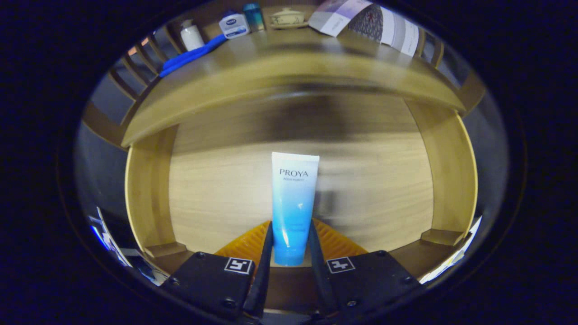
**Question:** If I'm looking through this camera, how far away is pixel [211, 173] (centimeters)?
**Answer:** 20.3 centimeters

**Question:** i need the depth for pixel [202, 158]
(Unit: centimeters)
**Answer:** 21.1 centimeters

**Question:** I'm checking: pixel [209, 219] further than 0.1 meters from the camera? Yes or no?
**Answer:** yes

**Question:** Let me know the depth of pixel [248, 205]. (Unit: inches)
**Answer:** 7.2 inches

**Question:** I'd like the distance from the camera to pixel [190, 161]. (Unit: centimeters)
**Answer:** 21.1 centimeters

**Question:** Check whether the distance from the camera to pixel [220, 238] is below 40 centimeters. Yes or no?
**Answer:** yes

